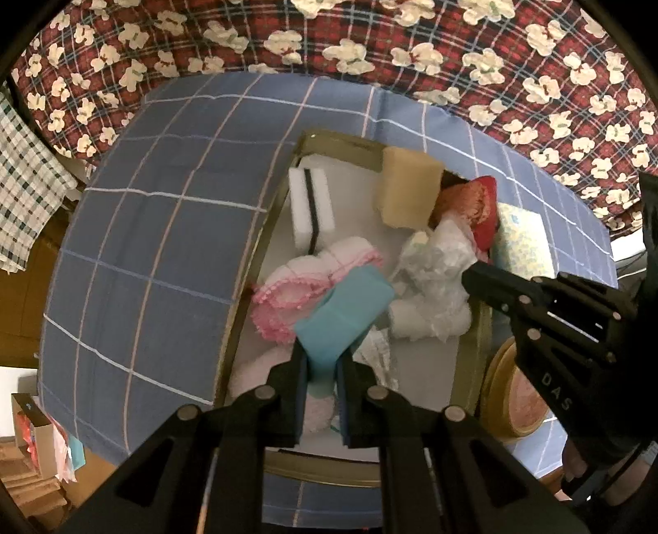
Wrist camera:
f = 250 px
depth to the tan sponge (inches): 6.8
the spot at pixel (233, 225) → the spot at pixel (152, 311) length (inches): 4.5
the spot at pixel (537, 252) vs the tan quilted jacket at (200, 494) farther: Not in the image.
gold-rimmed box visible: YES.
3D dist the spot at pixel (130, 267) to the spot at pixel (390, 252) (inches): 10.2
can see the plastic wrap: YES.
